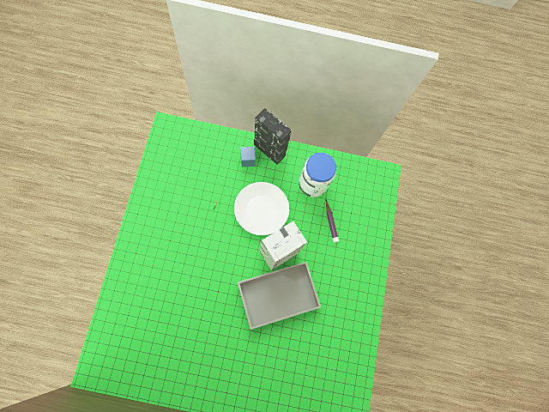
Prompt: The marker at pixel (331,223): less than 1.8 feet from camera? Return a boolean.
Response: false

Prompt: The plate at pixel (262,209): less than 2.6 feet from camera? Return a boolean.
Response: false

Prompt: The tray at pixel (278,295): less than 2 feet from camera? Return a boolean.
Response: false

